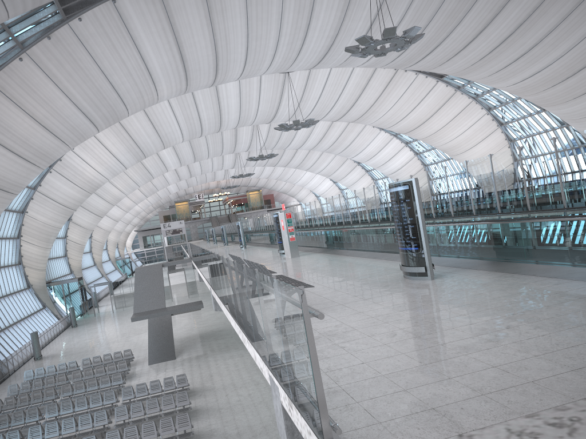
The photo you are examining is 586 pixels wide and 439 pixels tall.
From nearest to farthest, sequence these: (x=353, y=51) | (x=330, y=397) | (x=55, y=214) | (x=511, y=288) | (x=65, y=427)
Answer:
(x=330, y=397)
(x=511, y=288)
(x=65, y=427)
(x=353, y=51)
(x=55, y=214)

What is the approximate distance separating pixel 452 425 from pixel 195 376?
71.0 ft

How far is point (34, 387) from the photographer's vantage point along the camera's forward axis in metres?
24.1

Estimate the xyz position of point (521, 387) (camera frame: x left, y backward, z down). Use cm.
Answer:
(-170, -378, 125)

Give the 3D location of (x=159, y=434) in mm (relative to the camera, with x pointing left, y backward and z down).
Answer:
(4302, -16340, 6937)

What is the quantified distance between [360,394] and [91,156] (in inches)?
1727

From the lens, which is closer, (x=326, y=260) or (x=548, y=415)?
(x=548, y=415)

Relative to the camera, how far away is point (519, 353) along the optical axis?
14.8 feet

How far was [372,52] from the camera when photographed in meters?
25.9

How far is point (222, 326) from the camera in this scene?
34.5 metres

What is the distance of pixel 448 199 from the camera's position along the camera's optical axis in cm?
1318

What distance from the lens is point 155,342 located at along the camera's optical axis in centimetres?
2922

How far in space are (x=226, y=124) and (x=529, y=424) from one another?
4903cm

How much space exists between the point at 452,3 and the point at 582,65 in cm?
1157

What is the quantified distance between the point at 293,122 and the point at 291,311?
39341 mm

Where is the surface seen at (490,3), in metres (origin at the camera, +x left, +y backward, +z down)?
(-12.02, -30.84, -13.16)

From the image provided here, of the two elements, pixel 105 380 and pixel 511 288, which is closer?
pixel 511 288

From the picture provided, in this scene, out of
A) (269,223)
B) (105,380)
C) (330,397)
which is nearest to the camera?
(330,397)

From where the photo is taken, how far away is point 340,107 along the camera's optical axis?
168 ft

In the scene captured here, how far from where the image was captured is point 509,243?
28.3 ft

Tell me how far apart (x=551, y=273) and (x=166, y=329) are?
2622cm

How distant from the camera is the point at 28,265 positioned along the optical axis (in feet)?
147
